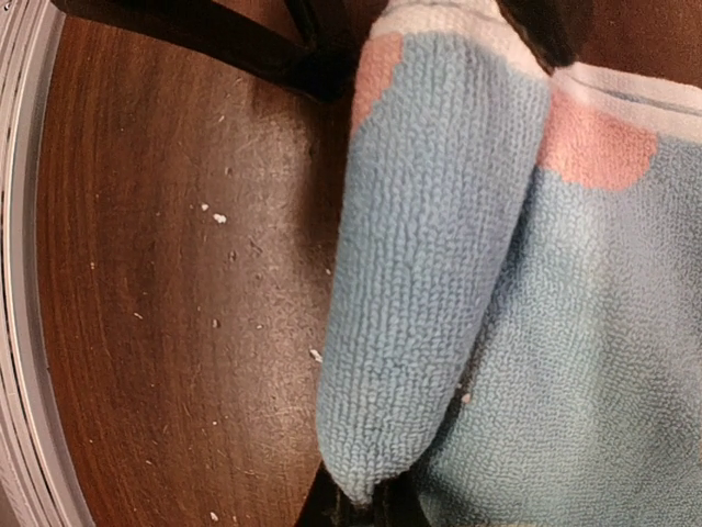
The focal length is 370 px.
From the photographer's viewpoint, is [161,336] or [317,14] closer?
[317,14]

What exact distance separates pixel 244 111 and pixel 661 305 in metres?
0.125

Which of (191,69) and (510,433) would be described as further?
(191,69)

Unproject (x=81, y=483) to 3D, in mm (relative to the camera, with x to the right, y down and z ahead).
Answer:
(-154, 125, 143)

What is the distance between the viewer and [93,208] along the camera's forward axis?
124 millimetres

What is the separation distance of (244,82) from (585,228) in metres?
0.104

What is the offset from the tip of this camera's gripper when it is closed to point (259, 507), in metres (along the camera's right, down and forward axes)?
(-0.036, 0.034, 0.018)

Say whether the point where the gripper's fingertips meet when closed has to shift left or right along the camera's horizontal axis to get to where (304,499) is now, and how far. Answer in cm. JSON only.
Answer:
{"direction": "left", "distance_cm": 1.9}

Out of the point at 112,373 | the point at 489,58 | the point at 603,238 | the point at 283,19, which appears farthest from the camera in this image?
the point at 112,373

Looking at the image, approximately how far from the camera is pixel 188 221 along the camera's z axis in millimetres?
111

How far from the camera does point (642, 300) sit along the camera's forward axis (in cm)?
6.7

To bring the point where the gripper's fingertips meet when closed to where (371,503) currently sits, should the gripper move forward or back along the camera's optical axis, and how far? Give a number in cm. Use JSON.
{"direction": "back", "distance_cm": 2.5}

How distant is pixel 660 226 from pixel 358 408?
0.078 metres

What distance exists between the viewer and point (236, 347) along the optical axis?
0.108m

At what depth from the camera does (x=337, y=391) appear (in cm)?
6.5

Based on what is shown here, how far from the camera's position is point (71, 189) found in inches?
5.07

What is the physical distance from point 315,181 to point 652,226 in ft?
0.284

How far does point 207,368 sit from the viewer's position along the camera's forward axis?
0.111 m

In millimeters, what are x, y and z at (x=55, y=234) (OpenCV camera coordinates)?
(-140, -12, 133)

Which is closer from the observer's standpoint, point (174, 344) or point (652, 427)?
point (652, 427)

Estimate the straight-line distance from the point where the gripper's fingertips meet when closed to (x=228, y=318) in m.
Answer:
0.057

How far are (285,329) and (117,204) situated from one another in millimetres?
83

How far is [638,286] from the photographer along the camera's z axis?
0.220 ft

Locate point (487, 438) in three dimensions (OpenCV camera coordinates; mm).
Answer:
(31, 42, 77)

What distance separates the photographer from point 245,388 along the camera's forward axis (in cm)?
10.8

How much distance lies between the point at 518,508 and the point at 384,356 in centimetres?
6.1

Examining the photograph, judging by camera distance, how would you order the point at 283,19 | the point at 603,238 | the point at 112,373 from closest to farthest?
the point at 603,238 < the point at 283,19 < the point at 112,373
